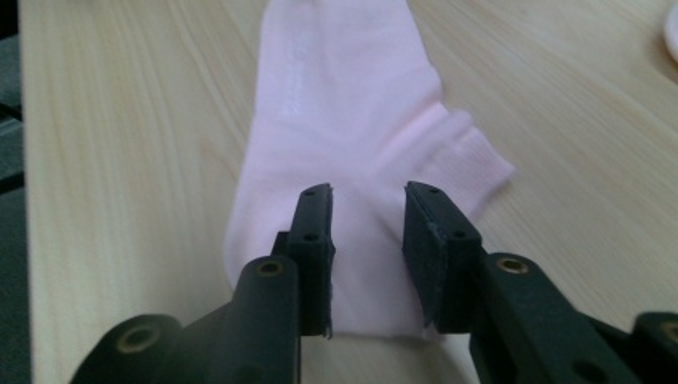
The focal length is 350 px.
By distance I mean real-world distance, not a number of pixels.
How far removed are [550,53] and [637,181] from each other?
65mm

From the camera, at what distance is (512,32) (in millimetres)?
159

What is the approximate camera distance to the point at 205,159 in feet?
0.480

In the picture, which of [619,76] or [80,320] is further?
[619,76]

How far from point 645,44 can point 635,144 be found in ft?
0.183

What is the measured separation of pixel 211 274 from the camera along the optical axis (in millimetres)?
123

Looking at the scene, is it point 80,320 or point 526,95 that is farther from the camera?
point 526,95

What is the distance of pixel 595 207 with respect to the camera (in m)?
0.120

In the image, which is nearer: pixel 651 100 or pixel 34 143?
pixel 651 100

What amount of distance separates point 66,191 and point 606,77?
231 mm

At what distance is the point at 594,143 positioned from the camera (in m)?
0.129

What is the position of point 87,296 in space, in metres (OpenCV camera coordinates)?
(-0.090, 0.038, 0.124)

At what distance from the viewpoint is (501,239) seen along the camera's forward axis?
12.1cm

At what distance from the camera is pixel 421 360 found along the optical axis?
10.6cm

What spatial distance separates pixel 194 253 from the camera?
12.7cm

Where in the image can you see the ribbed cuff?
[470, 164]

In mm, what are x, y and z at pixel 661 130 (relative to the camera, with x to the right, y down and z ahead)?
(120, -23, 128)

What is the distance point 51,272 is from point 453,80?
0.178 metres
